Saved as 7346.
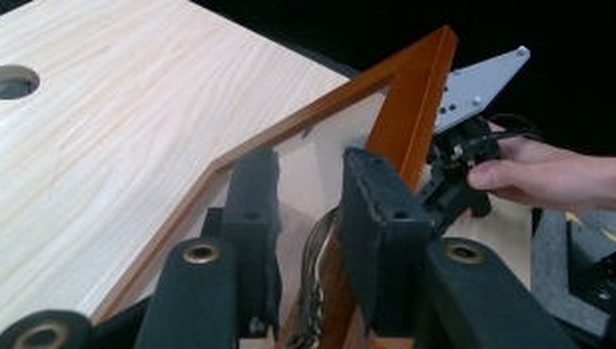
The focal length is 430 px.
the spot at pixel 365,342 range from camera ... 91 mm.
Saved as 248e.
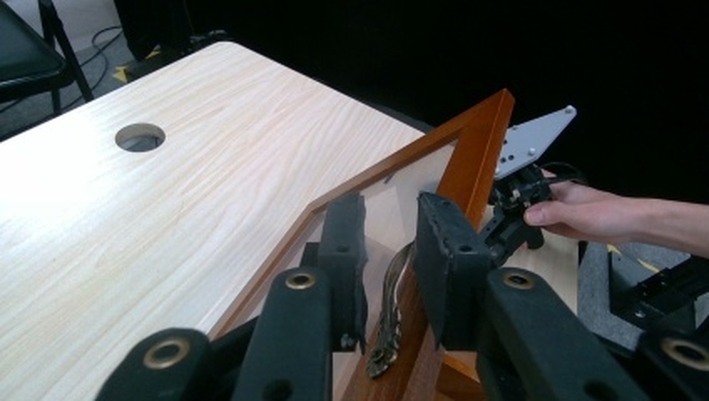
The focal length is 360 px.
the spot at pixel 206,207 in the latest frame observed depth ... 371 mm.
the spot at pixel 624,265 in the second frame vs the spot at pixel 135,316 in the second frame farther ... The spot at pixel 624,265 in the second frame.
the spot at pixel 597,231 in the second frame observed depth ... 357 mm.
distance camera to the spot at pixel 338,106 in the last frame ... 542 mm.
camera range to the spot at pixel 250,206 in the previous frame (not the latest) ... 85 mm.
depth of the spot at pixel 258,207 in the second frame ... 387 mm.
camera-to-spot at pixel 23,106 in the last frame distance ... 1381 mm.
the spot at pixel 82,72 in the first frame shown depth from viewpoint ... 417 mm.
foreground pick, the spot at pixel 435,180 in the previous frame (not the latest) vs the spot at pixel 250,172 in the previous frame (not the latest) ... The spot at pixel 250,172 in the previous frame (not the latest).
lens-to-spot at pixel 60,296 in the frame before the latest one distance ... 285 mm.
